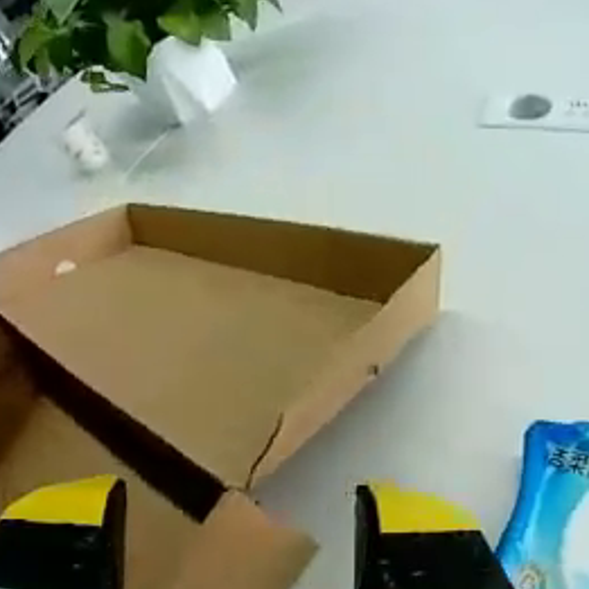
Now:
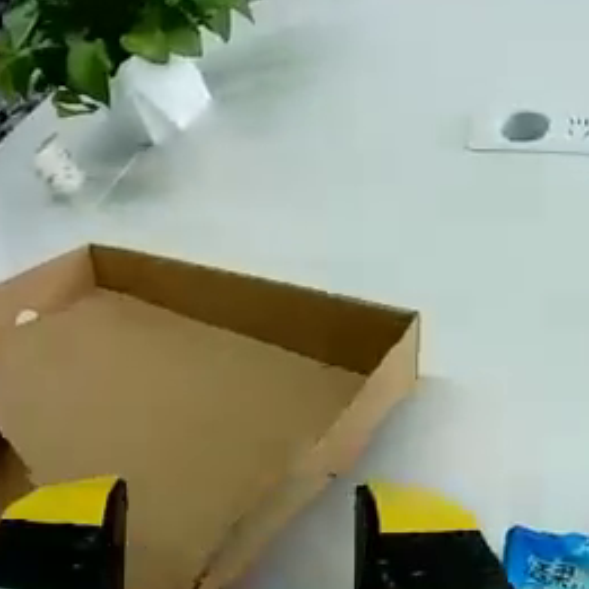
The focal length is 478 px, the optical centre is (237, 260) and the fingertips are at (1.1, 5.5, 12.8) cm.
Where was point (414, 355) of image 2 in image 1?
[438, 280]
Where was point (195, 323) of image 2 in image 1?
[229, 269]
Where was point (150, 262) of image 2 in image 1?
[190, 216]
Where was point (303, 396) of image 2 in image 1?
[331, 324]
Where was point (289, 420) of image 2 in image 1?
[319, 346]
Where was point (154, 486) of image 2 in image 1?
[188, 416]
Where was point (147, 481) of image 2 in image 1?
[182, 413]
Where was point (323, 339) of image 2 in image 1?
[351, 275]
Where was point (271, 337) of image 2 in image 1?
[301, 276]
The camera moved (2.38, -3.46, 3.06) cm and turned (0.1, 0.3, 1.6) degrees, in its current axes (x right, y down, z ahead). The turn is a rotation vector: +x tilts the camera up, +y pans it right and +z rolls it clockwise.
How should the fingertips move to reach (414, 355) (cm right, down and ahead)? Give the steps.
In image 1: (438, 280)
Lens distortion: large, but it mostly cancels out here
Corrected for the turn = (438, 280) rotated by (-0.1, -0.3, -1.6) degrees = (436, 275)
Shift in y = 275 - 355 = -80 px
Pixels from centre = 275 - 260 = 15 px
Depth = (focal length * move down - pixels from centre * move ahead) / shift = (478 * (-3.46) - 15 * 3.06) / (-80) = (-1653.88 - 45.9) / (-80) = -1699.78 / (-80) = 21.2 cm
Right of the camera ~ 8.3 cm
Down from the camera ~ 4.5 cm
Offset = (right, down, depth) - fingertips = (8.3, 4.5, 21.2) - (1.1, 5.5, 12.8) = (7.2, -1.0, 8.4) cm
If I closed now, would that point be between the fingertips? no
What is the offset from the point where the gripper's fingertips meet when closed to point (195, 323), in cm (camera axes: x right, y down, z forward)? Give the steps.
In image 1: (229, 269)
Lens distortion: small
Corrected for the turn = (229, 269) rotated by (-0.1, -0.3, -1.6) degrees = (227, 270)
Shift in y = 270 - 323 = -53 px
Pixels from centre = 270 - 260 = 10 px
Depth = (focal length * move down - pixels from centre * move ahead) / shift = (478 * (-3.46) - 10 * 3.06) / (-53) = (-1653.88 - 30.6) / (-53) = -1684.48 / (-53) = 31.8 cm
Right of the camera = (x - centre x) * depth / focal length = (195 - 237) * 31.8 / 478 = -2.8 cm
Down from the camera = (y - centre y) * depth / focal length = (323 - 260) * 31.8 / 478 = 4.2 cm
Offset = (right, down, depth) - fingertips = (-2.8, 4.2, 31.8) - (1.1, 5.5, 12.8) = (-3.9, -1.3, 19.0) cm
If I closed now, would that point be between the fingertips? no
